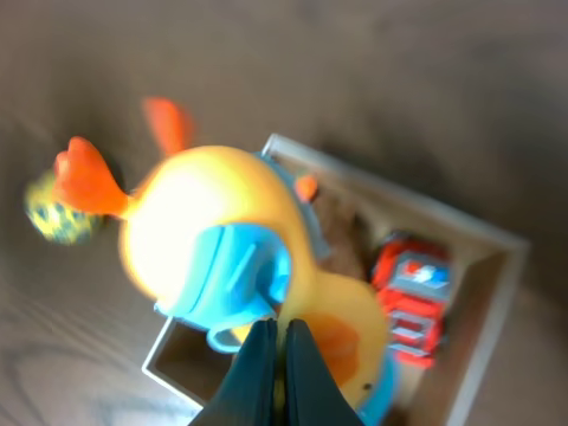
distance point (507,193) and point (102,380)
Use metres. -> 0.41 metres
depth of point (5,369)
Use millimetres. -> 358 millimetres
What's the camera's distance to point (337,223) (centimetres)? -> 34 centimetres
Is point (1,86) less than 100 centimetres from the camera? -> yes
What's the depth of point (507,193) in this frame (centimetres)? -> 35 centimetres
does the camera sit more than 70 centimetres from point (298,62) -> no
